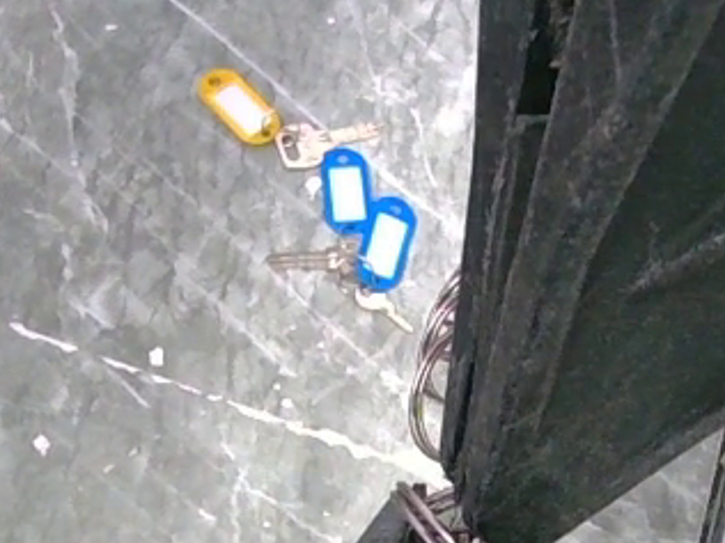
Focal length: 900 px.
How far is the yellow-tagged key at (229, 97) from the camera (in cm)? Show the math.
Real size ≈ 4.9 cm
Edge pixels: (205, 73), (272, 140)
Apparent size = √((272 - 205)² + (140 - 73)²) = 95 px
Depth = focal length × real size / apparent size = 900 × 4.9 / 95 = 46.4 cm
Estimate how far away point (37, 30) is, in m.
0.436
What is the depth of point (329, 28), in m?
0.462
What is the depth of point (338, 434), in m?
0.394
